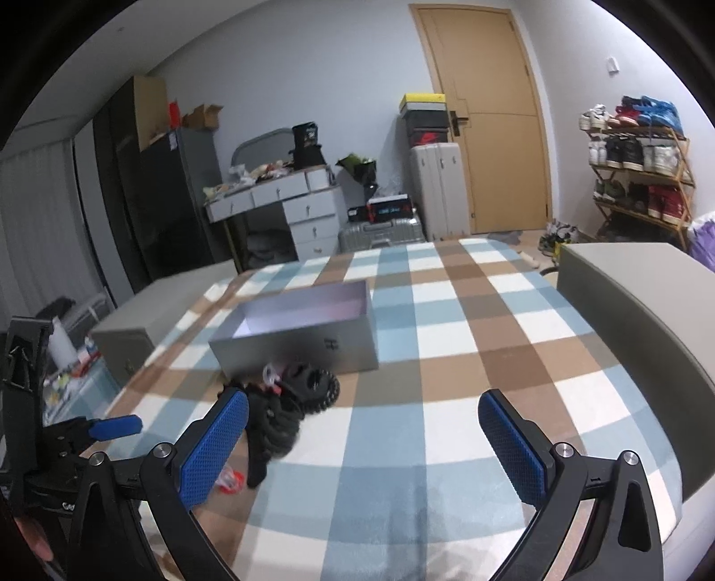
What's the z-distance of the box located at (304,331) from the camera?
A: 26 centimeters
B: 45 centimeters
Answer:
A
What's the z-distance of the surface at (149,394) from the camera?
A: 30 centimeters
B: 55 centimeters
Answer:
A
What's the z-distance of the surface at (491,342) from the camera?
A: 28 centimeters
B: 103 centimeters
C: 54 centimeters
Answer:
A
What's the z-distance of the surface at (354,174) from the camera?
A: 174 centimeters
B: 116 centimeters
C: 262 centimeters
Answer:
A
What's the z-distance of the surface at (507,403) from the camera?
A: 35 centimeters
B: 9 centimeters
C: 18 centimeters
D: 70 centimeters
Answer:
B
What's the z-distance of the surface at (338,166) from the camera?
A: 95 centimeters
B: 188 centimeters
C: 373 centimeters
Answer:
B
The surface at (328,342) or the surface at (515,170): which one is nearer the camera?
A: the surface at (515,170)
B: the surface at (328,342)
Answer:
B
